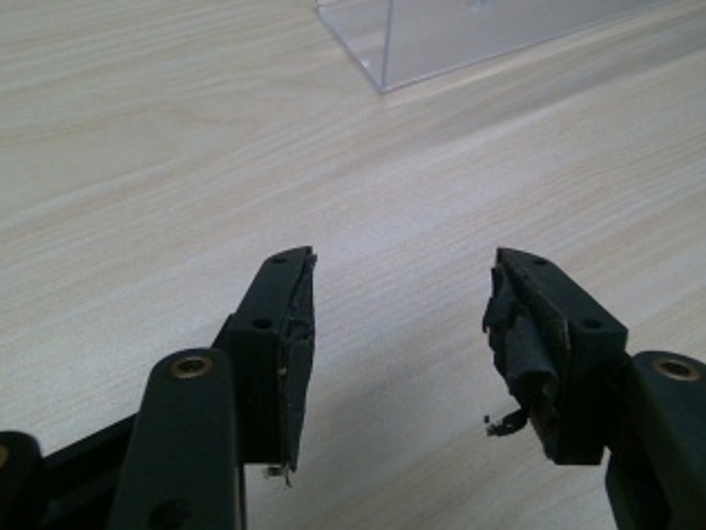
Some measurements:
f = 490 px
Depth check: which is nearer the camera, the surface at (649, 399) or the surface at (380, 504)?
The surface at (649, 399)
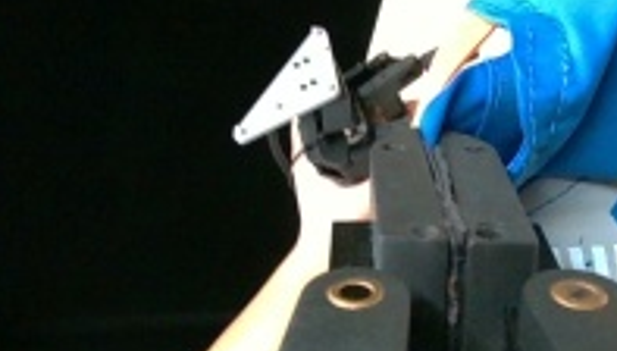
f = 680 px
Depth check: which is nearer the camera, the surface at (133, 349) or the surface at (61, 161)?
The surface at (61, 161)
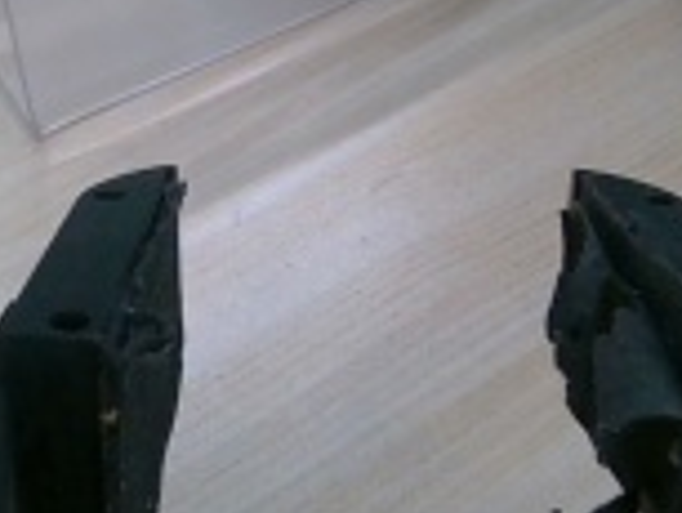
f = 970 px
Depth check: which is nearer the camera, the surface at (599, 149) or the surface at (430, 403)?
The surface at (430, 403)
